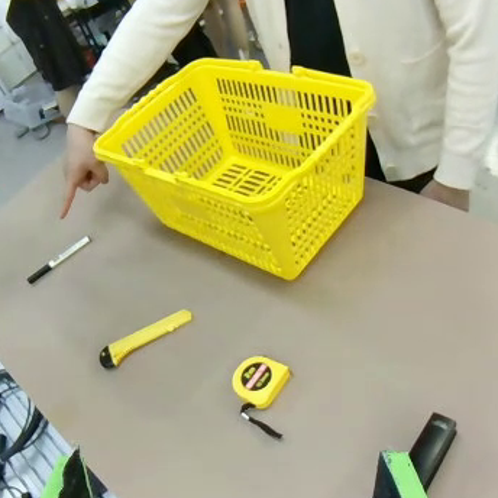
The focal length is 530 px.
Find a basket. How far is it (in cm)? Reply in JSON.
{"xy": [249, 159], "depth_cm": 90.2}
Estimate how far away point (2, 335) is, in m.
0.851
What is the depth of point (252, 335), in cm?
69.1
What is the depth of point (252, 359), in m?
0.643
